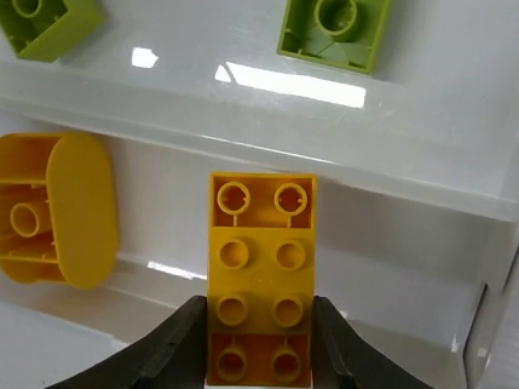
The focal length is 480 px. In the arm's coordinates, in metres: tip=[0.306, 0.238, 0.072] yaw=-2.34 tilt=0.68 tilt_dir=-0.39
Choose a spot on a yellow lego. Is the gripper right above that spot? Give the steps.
Yellow lego: pixel (263, 213)
Going straight down, the gripper lands at: (259, 308)
Offset right in the picture ≈ 0.003 m
Offset up in the picture ≈ 0.030 m
Picture right, in the arm's axes = (cos(yaw), sin(yaw)) = (cos(-2.34), sin(-2.34)) = (-0.696, -0.718)
Picture up, in the arm's axes = (-sin(yaw), cos(yaw)) = (0.718, -0.696)
Move = offset right * picture right + offset up * picture up = 0.003 * (-0.696, -0.718) + 0.030 * (0.718, -0.696) = (0.019, -0.023) m
New position = tip + move = (0.306, 0.238) + (0.019, -0.023) = (0.325, 0.215) m
Length of the move = sqrt(0.019^2 + (-0.023)^2) = 0.030 m
Lined up (within 0.02 m)? 0.030 >= 0.02, so no
